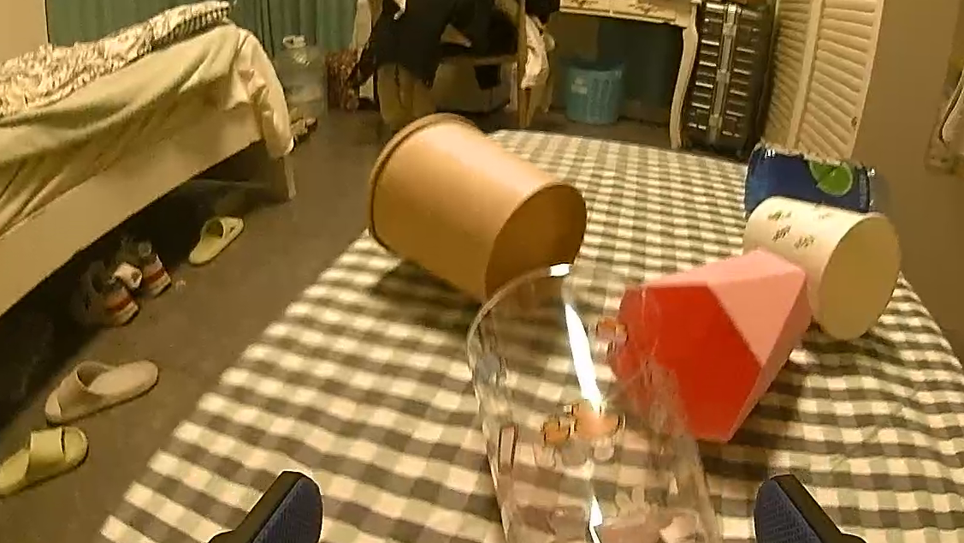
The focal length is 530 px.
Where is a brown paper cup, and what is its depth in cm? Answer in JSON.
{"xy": [459, 206], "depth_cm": 22.8}
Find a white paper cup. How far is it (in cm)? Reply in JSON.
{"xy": [848, 253], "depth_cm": 22.7}
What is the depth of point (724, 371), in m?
0.173
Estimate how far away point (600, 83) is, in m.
2.247
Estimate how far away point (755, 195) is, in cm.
37.0
